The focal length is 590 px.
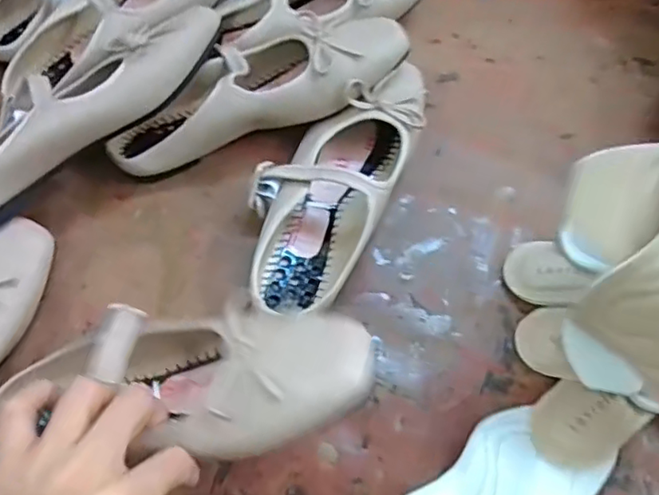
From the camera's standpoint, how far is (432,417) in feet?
1.34

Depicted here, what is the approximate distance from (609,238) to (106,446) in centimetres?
26.8

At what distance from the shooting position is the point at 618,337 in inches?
12.87

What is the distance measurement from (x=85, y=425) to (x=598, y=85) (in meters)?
0.51

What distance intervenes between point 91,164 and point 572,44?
45.5 cm

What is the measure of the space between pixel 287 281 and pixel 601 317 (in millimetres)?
214

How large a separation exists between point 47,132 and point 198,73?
12.2cm

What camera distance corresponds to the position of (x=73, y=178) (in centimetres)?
45.6

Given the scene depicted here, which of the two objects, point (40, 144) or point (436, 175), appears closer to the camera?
point (40, 144)

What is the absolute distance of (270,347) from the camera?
1.020 ft

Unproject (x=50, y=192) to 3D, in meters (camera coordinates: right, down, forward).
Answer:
(-0.212, -0.042, 0.449)

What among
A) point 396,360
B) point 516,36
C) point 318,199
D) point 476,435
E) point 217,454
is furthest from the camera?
point 516,36

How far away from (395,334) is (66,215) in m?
0.27

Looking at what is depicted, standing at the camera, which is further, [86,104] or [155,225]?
[155,225]

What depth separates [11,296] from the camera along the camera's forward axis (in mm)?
397

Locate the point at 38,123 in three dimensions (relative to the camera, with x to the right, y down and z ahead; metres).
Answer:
(-0.195, -0.083, 0.397)

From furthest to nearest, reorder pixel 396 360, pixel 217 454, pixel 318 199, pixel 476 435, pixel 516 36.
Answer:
pixel 516 36
pixel 318 199
pixel 396 360
pixel 476 435
pixel 217 454

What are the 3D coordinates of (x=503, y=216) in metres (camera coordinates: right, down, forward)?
(0.142, -0.025, 0.483)

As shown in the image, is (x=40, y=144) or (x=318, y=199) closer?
(x=40, y=144)

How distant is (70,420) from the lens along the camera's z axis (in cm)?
27.0

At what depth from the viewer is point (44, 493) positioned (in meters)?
0.25

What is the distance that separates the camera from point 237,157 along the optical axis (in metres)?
0.49

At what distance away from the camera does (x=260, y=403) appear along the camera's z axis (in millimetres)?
290
